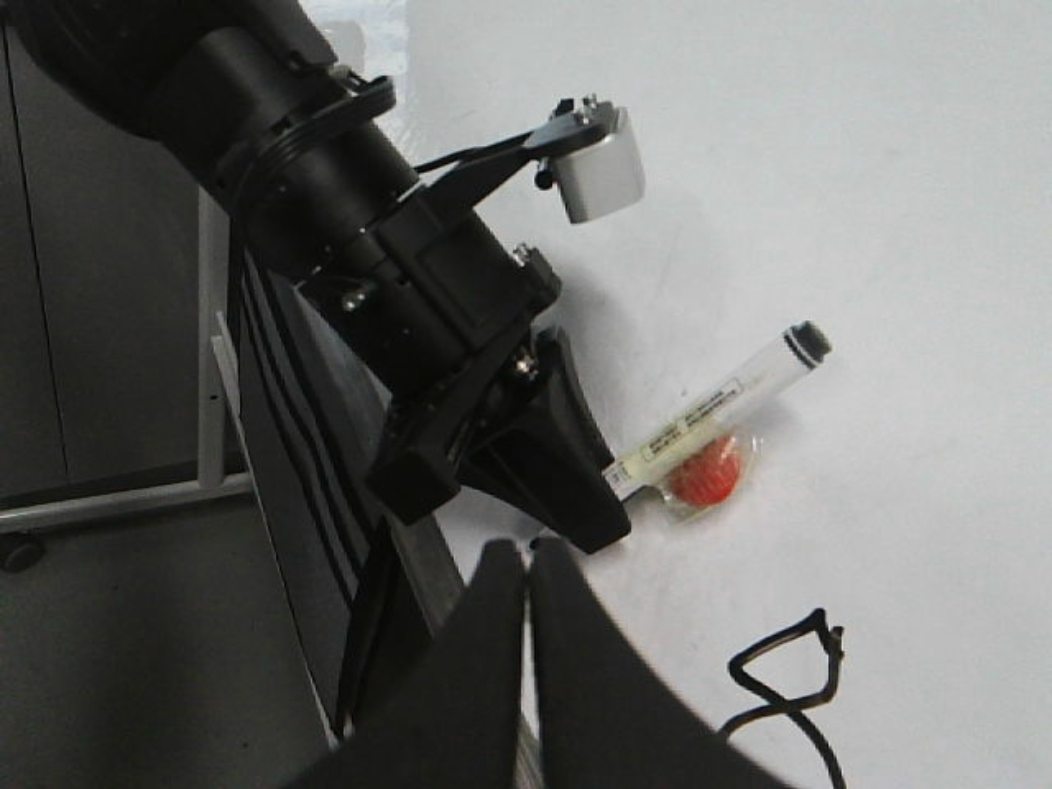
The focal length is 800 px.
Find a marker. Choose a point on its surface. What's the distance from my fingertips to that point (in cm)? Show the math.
Where the fingertips would meet: at (537, 596), depth ≈ 11.7 cm
Marker: at (798, 352), depth ≈ 26.7 cm
Forward = object depth − fingertip depth = 26.7 − 11.7 = 15.0 cm
Right of the fingertips ≈ 8.7 cm
Down from the fingertips ≈ -4.0 cm
Total distance = √(forward² + right² + down²) = √(15.0² + 8.7² + (-4.0)²) = 17.8 cm
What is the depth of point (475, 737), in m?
0.068
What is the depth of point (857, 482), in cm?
27.0
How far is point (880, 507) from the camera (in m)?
0.264
